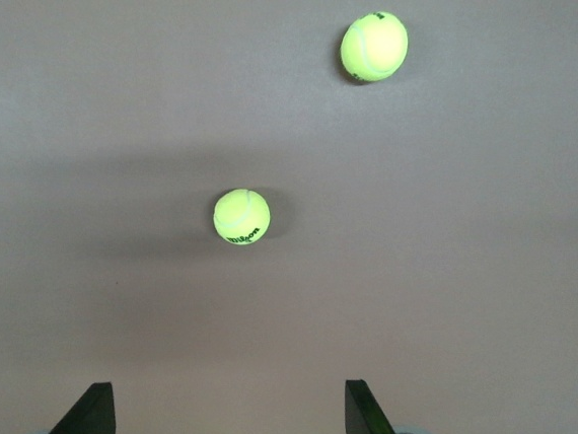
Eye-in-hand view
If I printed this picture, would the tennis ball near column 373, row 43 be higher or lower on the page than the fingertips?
higher
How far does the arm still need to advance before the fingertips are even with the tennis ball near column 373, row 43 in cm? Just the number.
25.9
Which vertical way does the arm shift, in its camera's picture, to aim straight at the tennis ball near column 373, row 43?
up
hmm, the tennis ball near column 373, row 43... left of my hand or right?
right
